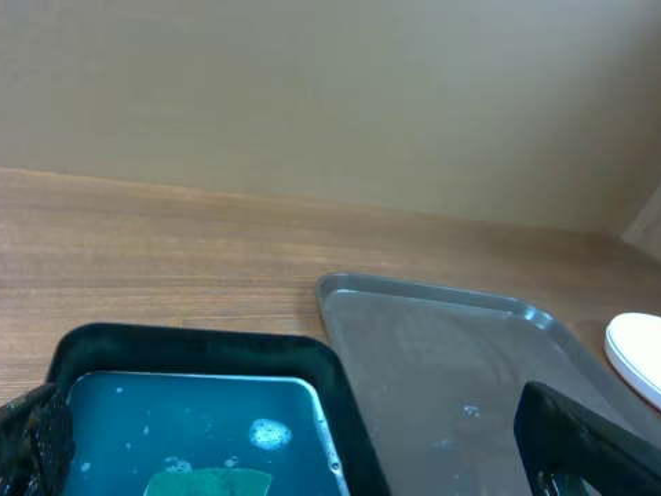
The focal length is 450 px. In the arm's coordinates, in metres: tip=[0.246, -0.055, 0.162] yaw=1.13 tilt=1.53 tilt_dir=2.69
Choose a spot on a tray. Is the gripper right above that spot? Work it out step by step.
Tray: pixel (441, 346)
Going straight down, the gripper lands: below the image
Gap right in the image: about 0.192 m
Gap up in the image: about 0.271 m
Image right, in the arm's axes = (cos(yaw), sin(yaw)) = (cos(1.13), sin(1.13)) = (0.427, 0.904)
Image up, in the arm's axes = (-sin(yaw), cos(yaw)) = (-0.904, 0.427)
Move = gap right * image right + gap up * image up = 0.192 * (0.427, 0.904) + 0.271 * (-0.904, 0.427) = (-0.163, 0.289) m
New position = tip + move = (0.246, -0.055) + (-0.163, 0.289) = (0.083, 0.234) m
Distance to move = sqrt((-0.163)^2 + 0.289^2) = 0.332 m
Lined up (within 0.02 m)? 0.332 >= 0.02, so no
